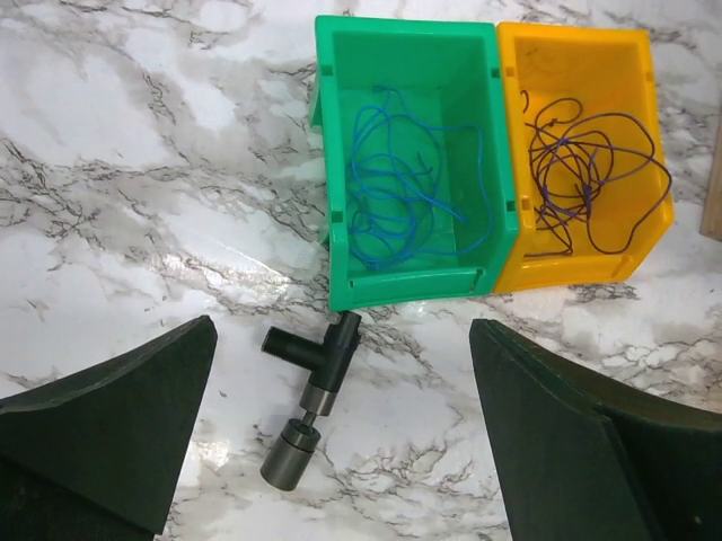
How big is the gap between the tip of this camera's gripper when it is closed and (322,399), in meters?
0.17

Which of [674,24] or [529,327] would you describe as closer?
[529,327]

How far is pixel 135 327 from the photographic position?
30.7 cm

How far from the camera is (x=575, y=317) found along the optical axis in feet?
1.23

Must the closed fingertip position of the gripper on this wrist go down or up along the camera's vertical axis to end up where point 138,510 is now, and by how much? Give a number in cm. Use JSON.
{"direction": "down", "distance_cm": 3.5}

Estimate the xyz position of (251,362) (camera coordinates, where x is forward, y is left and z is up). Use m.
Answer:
(0.321, 0.082, -0.063)

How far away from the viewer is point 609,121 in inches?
13.53

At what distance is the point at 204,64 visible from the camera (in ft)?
1.08

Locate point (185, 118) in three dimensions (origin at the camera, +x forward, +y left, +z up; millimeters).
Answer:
(324, 132, 116)

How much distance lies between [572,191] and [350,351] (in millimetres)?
233

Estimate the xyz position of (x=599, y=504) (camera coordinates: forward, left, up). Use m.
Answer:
(0.074, -0.040, -0.039)

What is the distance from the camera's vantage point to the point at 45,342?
296 mm

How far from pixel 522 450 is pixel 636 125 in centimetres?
30.7

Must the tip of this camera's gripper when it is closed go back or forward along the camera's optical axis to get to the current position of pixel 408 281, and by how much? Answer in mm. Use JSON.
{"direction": "forward", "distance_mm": 152}

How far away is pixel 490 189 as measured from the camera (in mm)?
297

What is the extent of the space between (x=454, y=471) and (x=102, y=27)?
42.4 centimetres

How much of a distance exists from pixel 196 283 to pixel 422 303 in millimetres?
170

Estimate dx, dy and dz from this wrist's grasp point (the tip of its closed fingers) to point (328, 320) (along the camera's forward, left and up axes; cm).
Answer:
(18.5, 2.0, -1.5)

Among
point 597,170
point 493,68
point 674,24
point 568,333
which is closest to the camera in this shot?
point 493,68

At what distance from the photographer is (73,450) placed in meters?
0.08

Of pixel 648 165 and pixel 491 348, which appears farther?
pixel 648 165

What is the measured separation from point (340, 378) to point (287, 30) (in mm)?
269

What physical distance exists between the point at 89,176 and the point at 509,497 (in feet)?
1.07

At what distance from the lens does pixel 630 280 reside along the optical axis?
38.7cm

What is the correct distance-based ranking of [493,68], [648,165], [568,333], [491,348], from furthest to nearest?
1. [568,333]
2. [648,165]
3. [493,68]
4. [491,348]

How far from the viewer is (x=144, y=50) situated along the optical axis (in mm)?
322

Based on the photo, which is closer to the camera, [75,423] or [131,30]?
[75,423]
